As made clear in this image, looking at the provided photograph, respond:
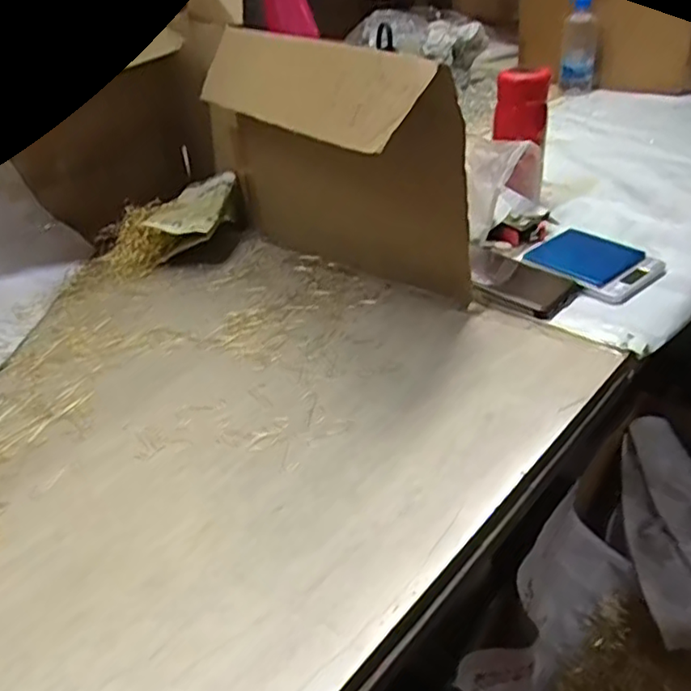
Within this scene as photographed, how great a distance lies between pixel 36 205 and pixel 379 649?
0.766 m

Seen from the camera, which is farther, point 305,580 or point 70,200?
point 70,200

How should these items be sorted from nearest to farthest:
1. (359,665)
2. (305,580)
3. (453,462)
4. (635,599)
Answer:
1. (359,665)
2. (305,580)
3. (453,462)
4. (635,599)

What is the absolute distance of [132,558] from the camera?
458 millimetres

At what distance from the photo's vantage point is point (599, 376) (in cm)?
58.9

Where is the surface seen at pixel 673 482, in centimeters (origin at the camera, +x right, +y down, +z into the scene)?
(51.5, 21.5, 101.1)

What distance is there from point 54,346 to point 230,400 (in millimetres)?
242

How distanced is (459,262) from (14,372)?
0.482 metres

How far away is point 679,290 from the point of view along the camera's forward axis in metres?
0.728

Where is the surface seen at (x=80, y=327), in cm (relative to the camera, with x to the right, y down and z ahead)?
(-30.6, -2.1, 74.4)

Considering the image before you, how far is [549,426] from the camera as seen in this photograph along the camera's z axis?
54.0 cm

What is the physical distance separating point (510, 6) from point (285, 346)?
5.400 ft

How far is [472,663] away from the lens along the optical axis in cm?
69.2

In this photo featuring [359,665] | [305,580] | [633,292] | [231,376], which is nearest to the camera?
[359,665]

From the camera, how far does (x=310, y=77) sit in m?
0.630

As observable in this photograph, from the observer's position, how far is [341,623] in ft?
1.327

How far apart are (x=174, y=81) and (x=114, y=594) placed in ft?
2.429

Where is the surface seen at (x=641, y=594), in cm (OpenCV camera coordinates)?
(40.2, 33.8, 87.6)

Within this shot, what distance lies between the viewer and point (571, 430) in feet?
1.790

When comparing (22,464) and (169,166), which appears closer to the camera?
(22,464)

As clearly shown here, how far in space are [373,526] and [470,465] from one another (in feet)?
0.327

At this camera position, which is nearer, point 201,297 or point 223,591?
point 223,591

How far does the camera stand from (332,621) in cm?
40.7
